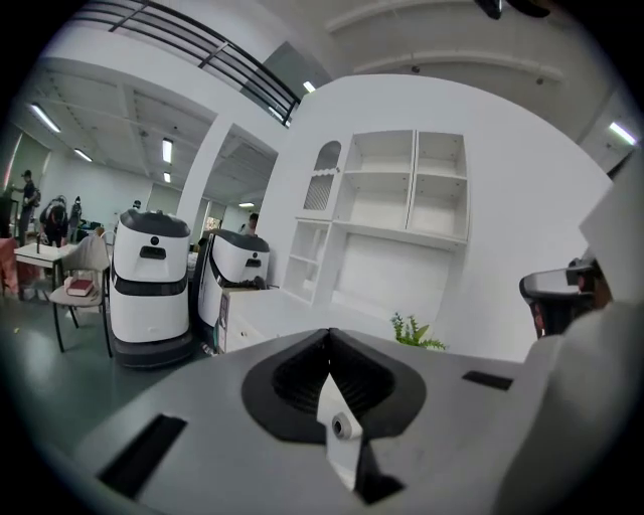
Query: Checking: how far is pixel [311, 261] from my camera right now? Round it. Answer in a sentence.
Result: The camera is 90 cm from pixel [311, 261].
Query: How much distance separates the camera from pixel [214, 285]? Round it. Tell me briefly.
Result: About 107 cm.
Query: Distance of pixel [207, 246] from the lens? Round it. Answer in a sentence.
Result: Pixel [207, 246] sits about 117 cm away.
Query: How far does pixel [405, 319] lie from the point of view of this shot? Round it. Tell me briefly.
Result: About 84 cm.
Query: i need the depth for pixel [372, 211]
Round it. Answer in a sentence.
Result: Pixel [372, 211] sits about 100 cm away.
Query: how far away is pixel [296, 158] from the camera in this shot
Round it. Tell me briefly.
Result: About 163 cm from the camera.
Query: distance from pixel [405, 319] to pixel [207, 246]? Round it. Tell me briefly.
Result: Around 166 cm, point to point.
